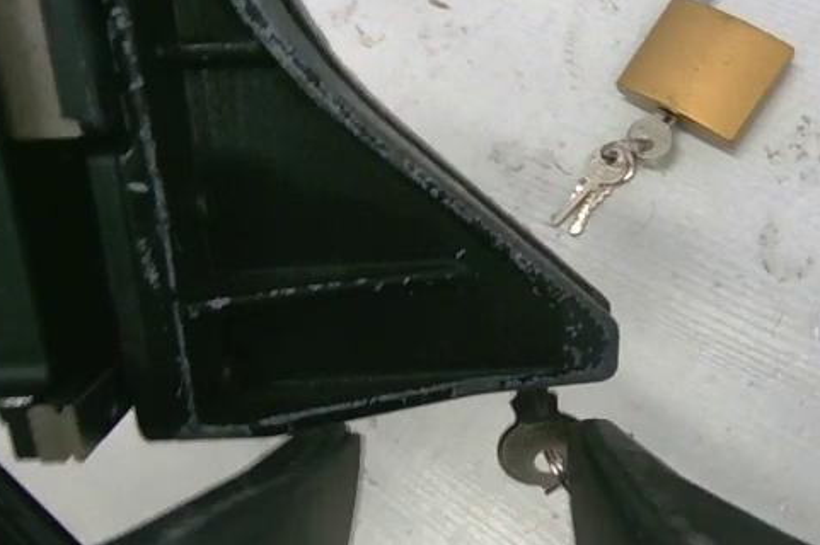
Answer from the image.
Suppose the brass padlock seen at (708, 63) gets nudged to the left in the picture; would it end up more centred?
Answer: yes
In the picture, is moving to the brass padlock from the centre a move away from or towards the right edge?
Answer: towards
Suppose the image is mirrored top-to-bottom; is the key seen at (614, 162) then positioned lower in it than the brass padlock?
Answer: no
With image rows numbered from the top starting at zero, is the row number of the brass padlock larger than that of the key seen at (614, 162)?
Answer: no
